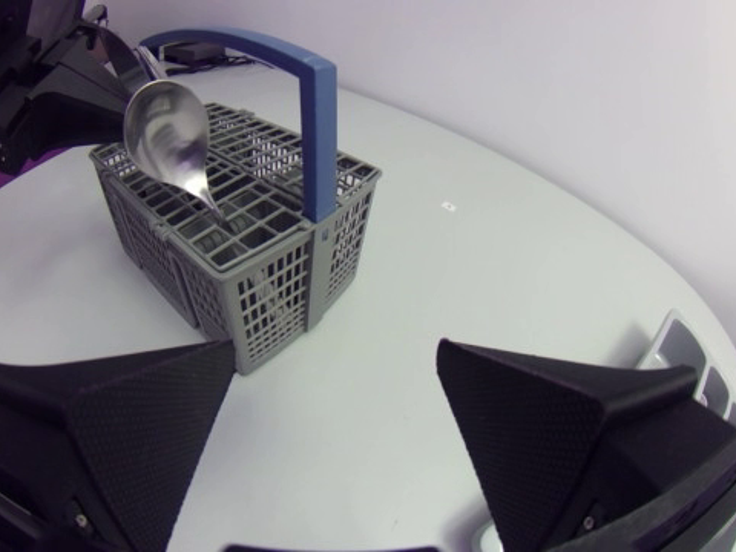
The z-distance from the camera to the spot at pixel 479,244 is forty centimetres.
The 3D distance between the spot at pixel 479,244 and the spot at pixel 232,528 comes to thirty-eight centimetres.
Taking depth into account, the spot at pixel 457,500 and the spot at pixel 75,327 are thirty-five centimetres apart.
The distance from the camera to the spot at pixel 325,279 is twenty-five centimetres.
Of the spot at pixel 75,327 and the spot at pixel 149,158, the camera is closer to the spot at pixel 149,158.
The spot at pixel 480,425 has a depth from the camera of eight centimetres.
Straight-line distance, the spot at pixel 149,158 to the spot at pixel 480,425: sixteen centimetres.
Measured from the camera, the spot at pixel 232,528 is seventeen centimetres away.
